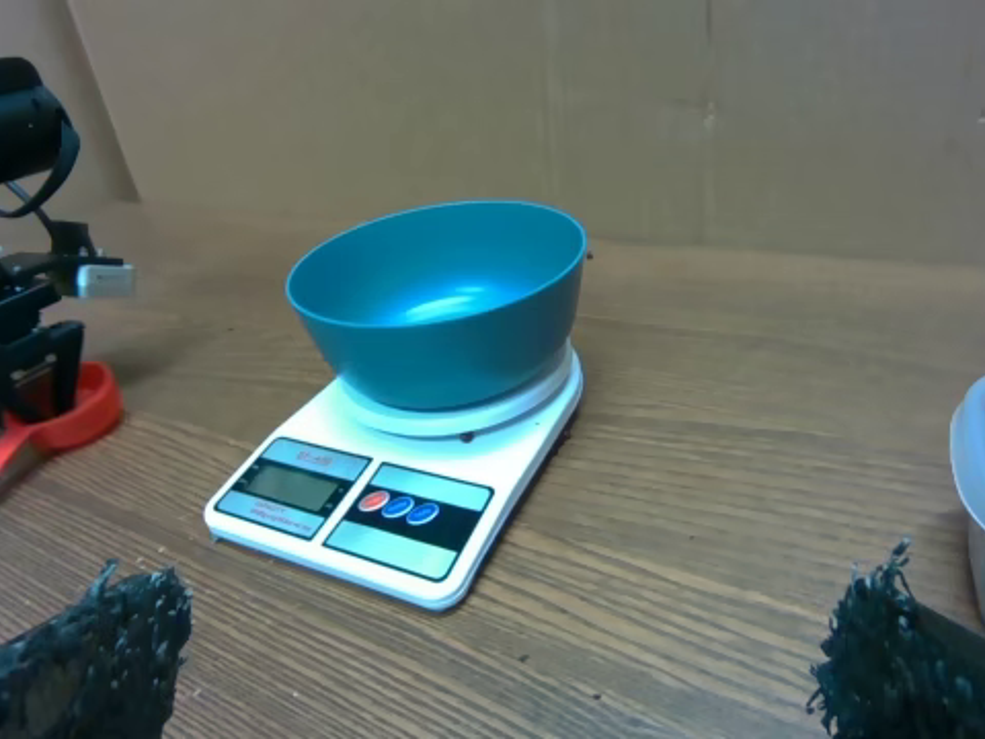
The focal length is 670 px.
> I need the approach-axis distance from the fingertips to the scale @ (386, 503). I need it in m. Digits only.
0.199
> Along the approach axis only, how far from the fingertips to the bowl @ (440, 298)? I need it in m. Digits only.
0.360
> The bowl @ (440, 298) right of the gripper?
No.
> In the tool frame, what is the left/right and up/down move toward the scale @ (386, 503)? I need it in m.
left: 0.065, down: 0.127
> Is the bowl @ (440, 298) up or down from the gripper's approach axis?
down
